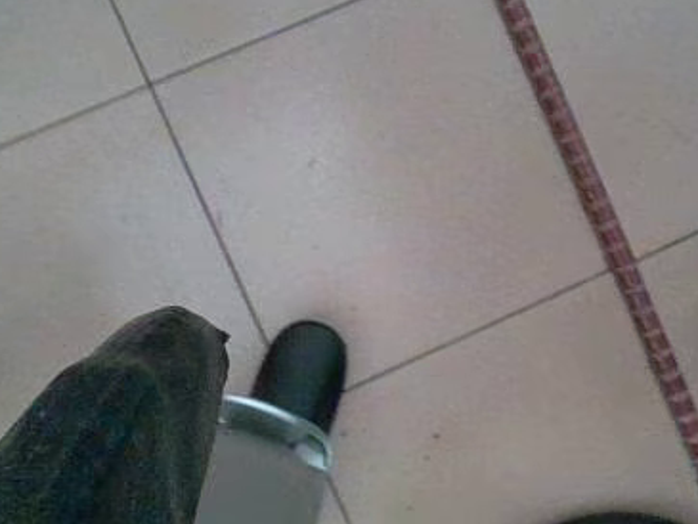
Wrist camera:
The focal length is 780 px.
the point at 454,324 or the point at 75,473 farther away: point at 454,324
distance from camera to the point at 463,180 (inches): 26.0
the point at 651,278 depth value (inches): 26.2
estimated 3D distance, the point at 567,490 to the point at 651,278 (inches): 8.0
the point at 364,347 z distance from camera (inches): 25.8
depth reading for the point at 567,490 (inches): 25.8
